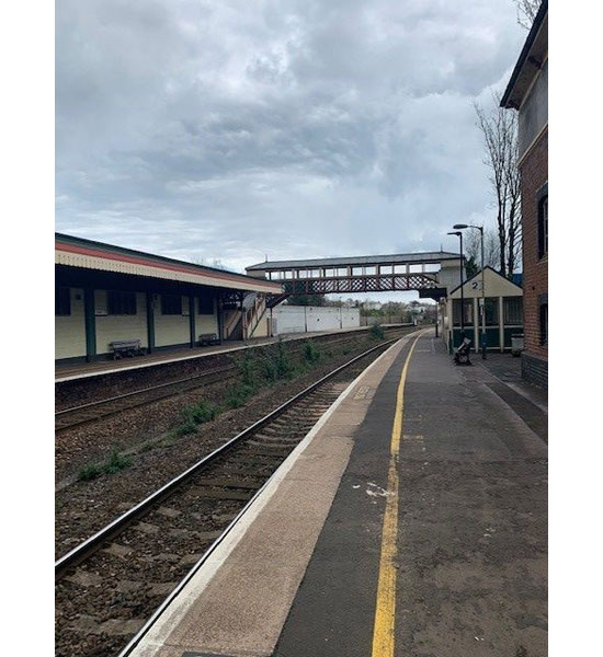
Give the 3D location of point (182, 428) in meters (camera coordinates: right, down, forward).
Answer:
(-2.78, 2.35, 11.18)

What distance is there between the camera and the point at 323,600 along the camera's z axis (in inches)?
145

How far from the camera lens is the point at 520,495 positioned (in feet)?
19.0

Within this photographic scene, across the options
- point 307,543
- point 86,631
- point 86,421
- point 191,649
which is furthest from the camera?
point 86,421

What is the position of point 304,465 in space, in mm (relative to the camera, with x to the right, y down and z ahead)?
(40, 2019, 7012)

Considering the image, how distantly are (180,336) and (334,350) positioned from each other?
10.5m

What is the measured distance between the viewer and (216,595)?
12.4ft

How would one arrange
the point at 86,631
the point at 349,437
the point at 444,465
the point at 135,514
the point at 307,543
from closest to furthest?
the point at 86,631, the point at 307,543, the point at 135,514, the point at 444,465, the point at 349,437

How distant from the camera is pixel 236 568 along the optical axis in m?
4.17

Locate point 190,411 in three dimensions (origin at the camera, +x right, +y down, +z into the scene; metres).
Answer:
(-2.93, 2.18, 12.60)

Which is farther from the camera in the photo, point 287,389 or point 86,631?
point 287,389

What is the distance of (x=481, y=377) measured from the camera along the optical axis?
16.2 meters

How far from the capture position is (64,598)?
432cm

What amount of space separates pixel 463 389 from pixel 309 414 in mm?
4834

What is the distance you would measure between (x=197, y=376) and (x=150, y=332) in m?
7.44

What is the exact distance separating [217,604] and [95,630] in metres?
1.13

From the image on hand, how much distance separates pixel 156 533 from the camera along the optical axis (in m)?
5.56

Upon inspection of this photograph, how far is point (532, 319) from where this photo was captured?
1456cm

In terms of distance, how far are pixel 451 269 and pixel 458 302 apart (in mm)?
22054

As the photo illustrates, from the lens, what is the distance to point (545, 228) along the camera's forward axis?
1364 cm

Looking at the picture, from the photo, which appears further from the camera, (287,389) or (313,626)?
(287,389)

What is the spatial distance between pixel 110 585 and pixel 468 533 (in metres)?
3.52

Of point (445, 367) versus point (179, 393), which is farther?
point (445, 367)
